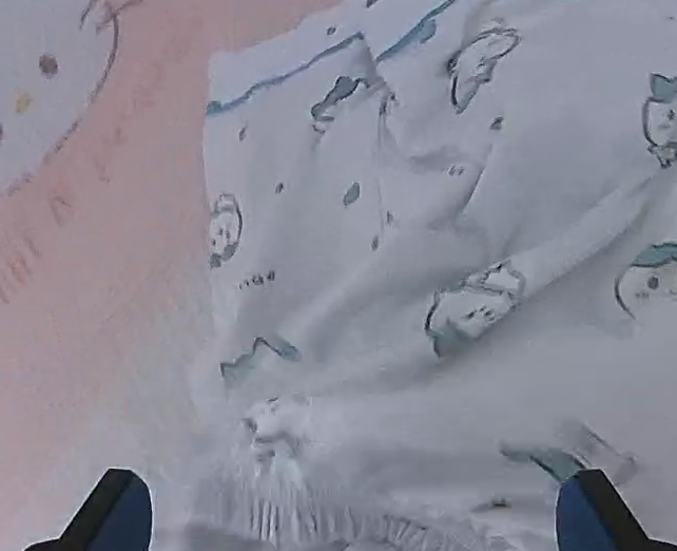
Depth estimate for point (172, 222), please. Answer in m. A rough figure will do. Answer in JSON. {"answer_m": 0.36}
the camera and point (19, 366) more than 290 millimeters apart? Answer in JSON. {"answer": true}
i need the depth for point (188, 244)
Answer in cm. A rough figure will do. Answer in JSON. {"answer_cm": 35}
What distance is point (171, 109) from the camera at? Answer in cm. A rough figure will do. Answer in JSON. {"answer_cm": 39}
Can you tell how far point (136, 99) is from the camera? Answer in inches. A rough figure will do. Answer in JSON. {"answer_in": 16}
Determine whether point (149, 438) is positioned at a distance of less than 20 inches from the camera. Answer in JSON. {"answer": true}
